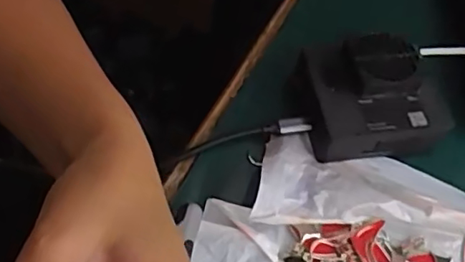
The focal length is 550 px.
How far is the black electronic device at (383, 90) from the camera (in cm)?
34.7
